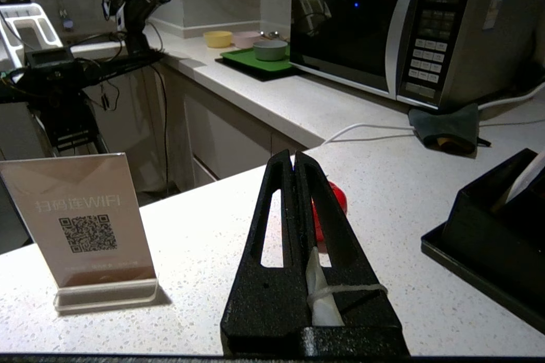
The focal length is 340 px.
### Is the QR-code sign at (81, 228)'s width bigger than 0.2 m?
no

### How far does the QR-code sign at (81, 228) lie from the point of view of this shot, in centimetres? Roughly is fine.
I'd say 31 cm.

